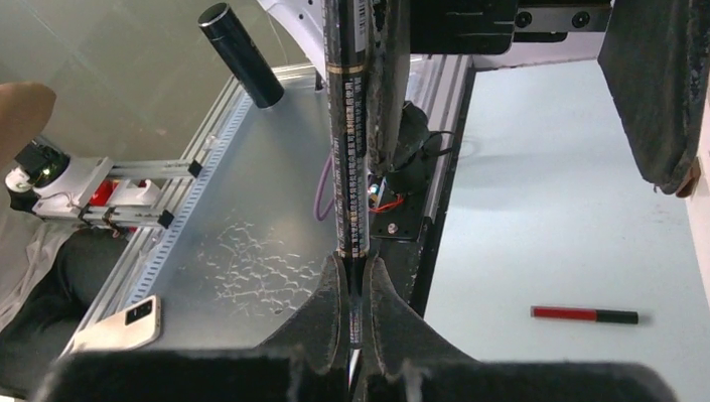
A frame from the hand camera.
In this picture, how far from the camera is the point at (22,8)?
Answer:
1394 mm
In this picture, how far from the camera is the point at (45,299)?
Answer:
887 mm
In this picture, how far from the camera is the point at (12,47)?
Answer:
1464 mm
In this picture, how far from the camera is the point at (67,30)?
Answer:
1465 mm
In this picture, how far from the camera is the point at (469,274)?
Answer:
538 mm
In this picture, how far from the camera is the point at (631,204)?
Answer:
511 mm
